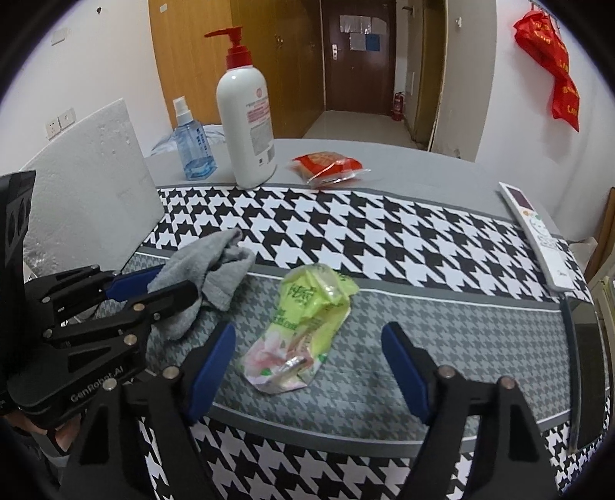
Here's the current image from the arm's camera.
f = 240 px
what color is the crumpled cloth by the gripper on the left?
the cloth is grey.
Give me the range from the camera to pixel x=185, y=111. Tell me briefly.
Depth: 233 mm.
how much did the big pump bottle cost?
can't tell from a photo.
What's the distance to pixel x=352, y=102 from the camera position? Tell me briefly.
Approximately 2874 mm.
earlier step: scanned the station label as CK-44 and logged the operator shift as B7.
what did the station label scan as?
the station label scanned as CK-44.
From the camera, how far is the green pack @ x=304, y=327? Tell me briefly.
Around 117 mm.
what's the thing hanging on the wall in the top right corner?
it's a shiny red decoration or bag hanging on the wall.
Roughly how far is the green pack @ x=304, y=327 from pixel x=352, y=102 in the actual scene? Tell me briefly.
Around 3717 mm, point to point.
